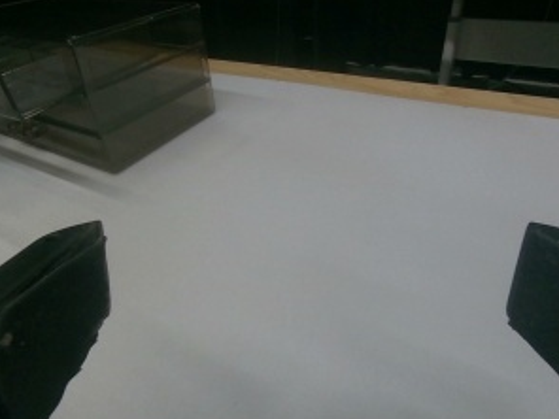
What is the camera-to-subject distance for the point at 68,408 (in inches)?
6.89

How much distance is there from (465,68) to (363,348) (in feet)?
6.013

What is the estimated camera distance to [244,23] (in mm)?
1558

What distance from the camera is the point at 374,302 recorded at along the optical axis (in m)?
0.213

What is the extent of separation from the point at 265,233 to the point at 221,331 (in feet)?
0.252

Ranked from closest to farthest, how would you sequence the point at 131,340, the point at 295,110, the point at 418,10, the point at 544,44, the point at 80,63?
the point at 131,340 → the point at 80,63 → the point at 295,110 → the point at 544,44 → the point at 418,10

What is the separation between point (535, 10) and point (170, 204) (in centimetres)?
169.1

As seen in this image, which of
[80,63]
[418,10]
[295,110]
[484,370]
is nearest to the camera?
[484,370]

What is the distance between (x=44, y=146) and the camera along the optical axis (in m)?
0.366

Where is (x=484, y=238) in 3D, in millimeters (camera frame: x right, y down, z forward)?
(121, 17, 247)

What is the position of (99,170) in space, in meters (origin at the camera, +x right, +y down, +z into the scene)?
(-0.150, -0.032, 0.336)

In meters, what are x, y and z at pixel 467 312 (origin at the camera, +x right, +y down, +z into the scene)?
(0.093, 0.051, 0.205)

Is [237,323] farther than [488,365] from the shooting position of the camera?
Yes

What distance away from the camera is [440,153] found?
326 mm

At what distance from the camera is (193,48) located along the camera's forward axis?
1.182ft

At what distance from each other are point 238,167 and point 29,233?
158 millimetres

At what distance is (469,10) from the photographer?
1548mm

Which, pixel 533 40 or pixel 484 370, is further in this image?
pixel 533 40

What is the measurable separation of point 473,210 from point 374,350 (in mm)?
129

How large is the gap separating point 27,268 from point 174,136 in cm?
32.5

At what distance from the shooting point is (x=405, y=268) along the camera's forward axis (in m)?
0.231

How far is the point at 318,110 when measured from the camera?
0.404m

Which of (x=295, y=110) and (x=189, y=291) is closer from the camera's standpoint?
(x=189, y=291)
